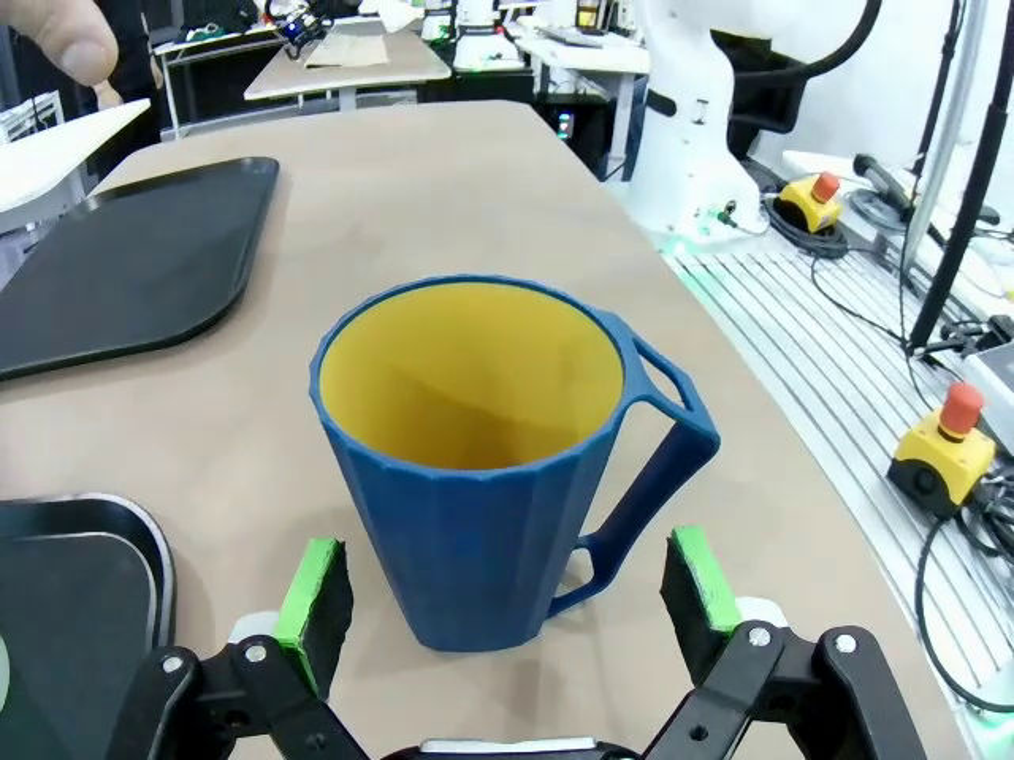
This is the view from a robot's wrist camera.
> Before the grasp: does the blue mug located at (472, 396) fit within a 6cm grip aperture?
No
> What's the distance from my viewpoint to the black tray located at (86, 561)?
20.6cm
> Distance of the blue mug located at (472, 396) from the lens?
18.8cm
